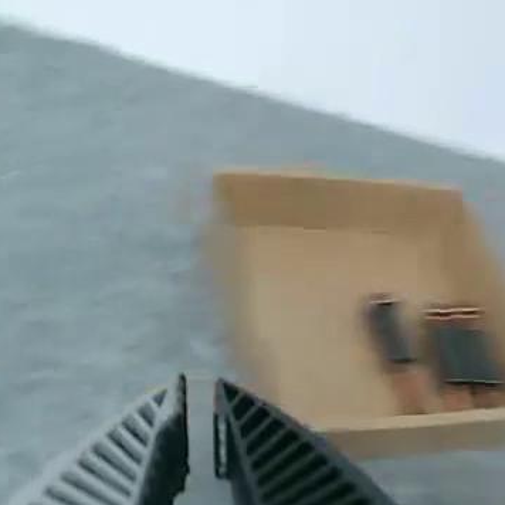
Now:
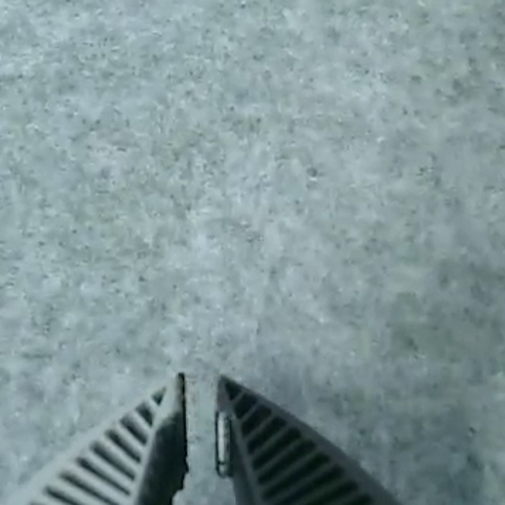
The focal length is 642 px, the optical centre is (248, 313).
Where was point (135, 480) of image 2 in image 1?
on the gripper
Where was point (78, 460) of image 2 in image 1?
on the gripper
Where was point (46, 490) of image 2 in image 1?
on the gripper
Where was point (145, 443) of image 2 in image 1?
on the gripper
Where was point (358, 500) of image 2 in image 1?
on the gripper
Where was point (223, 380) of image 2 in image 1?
on the gripper
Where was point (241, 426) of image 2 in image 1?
on the gripper
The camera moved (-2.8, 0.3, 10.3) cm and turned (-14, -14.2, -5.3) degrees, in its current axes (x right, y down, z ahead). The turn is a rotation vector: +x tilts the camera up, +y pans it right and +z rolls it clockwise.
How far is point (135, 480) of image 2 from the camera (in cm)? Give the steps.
In image 1: it moves with the camera, so can't triangulate
Estimated depth ≈ 9.8 cm
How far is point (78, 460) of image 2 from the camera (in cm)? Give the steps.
In image 1: it moves with the camera, so can't triangulate
Estimated depth ≈ 10.2 cm
